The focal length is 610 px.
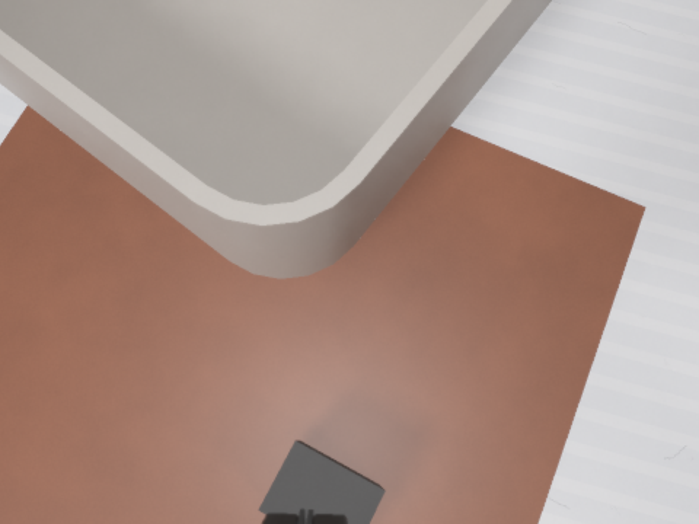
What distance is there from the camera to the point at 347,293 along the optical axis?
0.857ft

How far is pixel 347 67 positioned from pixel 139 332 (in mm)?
152

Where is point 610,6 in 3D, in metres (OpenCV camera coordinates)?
(0.130, -0.127, 0.306)

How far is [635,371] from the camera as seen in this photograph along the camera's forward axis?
0.256 m

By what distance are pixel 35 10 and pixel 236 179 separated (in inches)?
5.18

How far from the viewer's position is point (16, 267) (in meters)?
0.261

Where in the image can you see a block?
(321,488)

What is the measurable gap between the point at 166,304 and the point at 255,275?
3.9cm

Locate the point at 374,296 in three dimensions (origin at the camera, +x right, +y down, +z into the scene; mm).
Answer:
(11, 15, 261)

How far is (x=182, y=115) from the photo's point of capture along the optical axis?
0.916 feet

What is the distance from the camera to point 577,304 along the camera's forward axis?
26.2cm

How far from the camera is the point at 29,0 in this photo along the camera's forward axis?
0.964 feet

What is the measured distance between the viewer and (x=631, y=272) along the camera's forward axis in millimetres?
268

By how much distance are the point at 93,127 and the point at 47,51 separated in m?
0.110

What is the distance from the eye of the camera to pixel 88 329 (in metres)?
0.255
